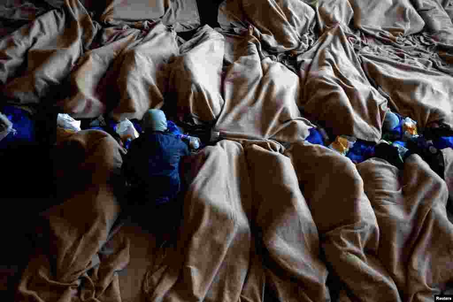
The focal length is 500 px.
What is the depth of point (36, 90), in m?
4.511
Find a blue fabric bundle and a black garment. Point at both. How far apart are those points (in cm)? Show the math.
Blue fabric bundle: pixel (361, 151), depth ≈ 458.8 cm
Black garment: pixel (155, 166), depth ≈ 366.9 cm
Difference across the image ≈ 178.0 cm
Depth difference = 458.8 − 366.9 = 91.9 cm
Distance = √(difference across the image² + depth difference²) = √(178.0² + 91.9²) = 200.3 cm
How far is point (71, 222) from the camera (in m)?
3.598
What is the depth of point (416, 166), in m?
4.065
